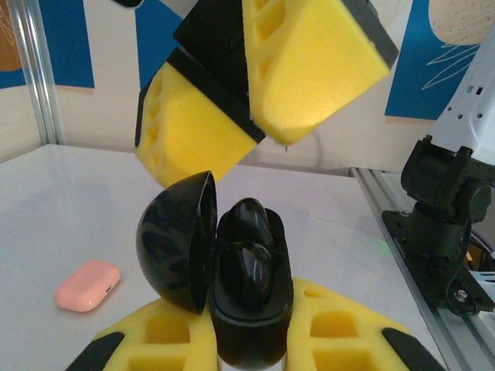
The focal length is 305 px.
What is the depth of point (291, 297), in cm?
6.9
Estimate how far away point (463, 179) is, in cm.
32.6
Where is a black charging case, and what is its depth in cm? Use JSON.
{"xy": [251, 317], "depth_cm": 6.4}
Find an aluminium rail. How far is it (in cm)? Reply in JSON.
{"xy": [418, 281], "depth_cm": 35.6}
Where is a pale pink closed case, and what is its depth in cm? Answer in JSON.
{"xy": [87, 285], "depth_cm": 29.7}
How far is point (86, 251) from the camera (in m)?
0.37
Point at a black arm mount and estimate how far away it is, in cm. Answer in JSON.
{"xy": [445, 210], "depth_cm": 34.0}
